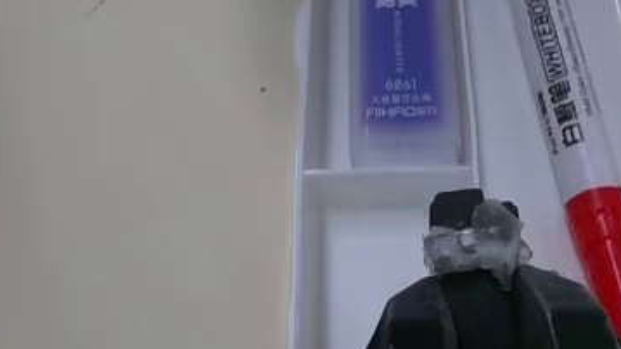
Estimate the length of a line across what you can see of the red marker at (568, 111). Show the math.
True size ≈ 1.4 cm
Opposite edges: (540, 120), (596, 104)
Apparent size = sqrt((596 - 540)^2 + (120 - 104)^2) = 58 px
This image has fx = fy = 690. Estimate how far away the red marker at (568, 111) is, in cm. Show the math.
Distance = focal length * true size / apparent size = 690 * 1.4 / 58 = 16.7 cm
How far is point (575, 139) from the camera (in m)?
0.160
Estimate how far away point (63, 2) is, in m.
0.181
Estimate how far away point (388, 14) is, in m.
0.164
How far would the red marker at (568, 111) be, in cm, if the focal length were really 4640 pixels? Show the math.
Distance = focal length * true size / apparent size = 4640 * 1.4 / 58 = 112.0 cm
